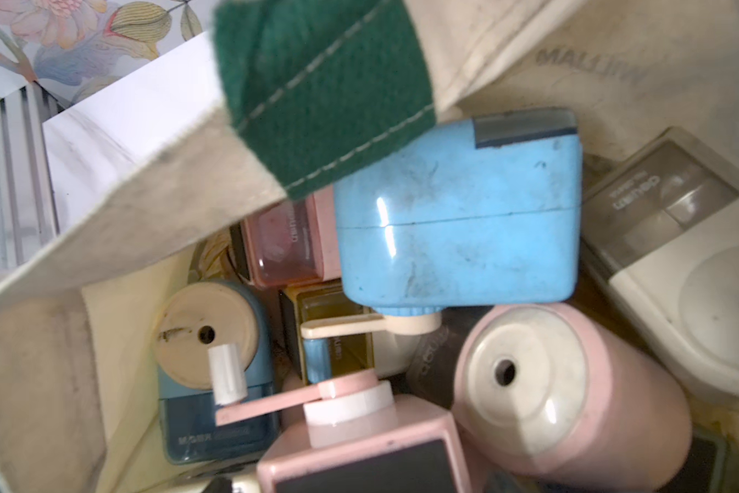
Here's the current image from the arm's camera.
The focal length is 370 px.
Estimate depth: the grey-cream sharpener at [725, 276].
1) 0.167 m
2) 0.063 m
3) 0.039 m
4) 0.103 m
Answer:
4
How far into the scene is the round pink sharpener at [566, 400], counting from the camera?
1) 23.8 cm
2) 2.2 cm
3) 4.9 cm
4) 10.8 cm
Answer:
4
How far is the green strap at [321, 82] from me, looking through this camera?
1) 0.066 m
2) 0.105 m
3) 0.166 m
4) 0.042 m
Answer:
1
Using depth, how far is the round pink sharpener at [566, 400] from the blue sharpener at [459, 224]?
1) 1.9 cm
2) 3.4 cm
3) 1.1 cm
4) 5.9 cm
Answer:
4
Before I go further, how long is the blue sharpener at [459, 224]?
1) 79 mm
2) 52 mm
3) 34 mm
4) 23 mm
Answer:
1
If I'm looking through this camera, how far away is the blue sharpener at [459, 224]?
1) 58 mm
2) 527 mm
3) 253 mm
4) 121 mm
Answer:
4
